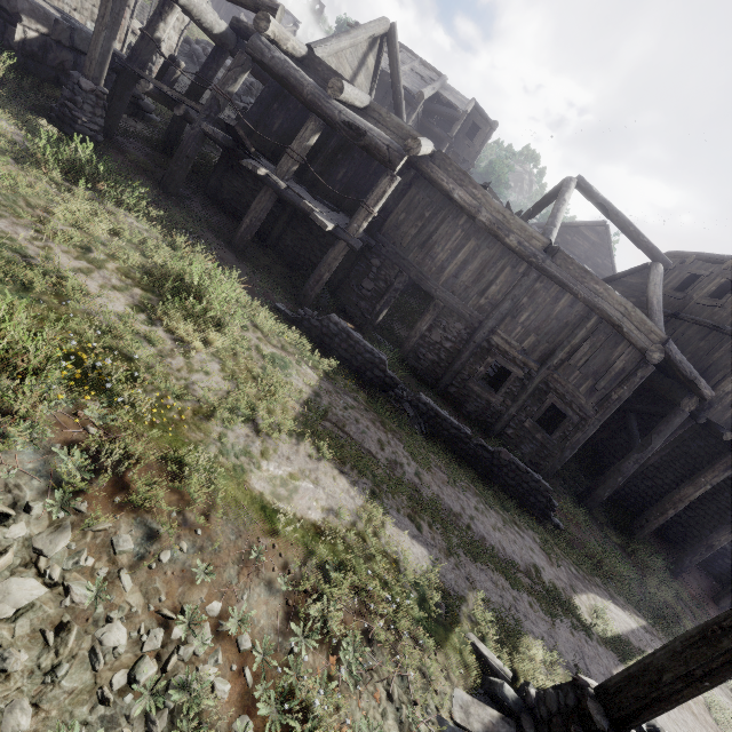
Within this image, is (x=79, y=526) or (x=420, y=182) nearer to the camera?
(x=79, y=526)

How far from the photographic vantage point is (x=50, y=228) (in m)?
5.38

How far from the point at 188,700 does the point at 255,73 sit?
16363 mm

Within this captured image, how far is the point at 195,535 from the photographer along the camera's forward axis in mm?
3688

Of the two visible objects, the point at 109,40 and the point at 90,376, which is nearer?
the point at 90,376

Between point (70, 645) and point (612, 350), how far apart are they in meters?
13.6

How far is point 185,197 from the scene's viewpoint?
1045cm

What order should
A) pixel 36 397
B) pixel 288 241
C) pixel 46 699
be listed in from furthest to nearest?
pixel 288 241 → pixel 36 397 → pixel 46 699

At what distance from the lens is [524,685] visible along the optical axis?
4.79 meters

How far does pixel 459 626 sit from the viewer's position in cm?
503

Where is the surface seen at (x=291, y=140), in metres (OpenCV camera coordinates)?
(-2.28, -6.89, 11.16)

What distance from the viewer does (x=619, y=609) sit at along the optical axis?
851cm

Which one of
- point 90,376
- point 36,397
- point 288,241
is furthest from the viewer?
point 288,241

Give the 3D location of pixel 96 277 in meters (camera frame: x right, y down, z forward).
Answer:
(-3.98, -1.31, 5.40)

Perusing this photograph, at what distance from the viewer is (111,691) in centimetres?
254

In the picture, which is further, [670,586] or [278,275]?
[670,586]

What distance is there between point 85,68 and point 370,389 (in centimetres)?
961

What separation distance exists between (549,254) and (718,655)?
10.3 meters

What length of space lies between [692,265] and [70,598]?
897 inches

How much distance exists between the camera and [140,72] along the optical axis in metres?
9.11

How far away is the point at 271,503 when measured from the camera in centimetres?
453

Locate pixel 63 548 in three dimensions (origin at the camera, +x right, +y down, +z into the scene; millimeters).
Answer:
(-2426, 1463, 2936)

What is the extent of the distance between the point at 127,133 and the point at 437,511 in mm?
13551
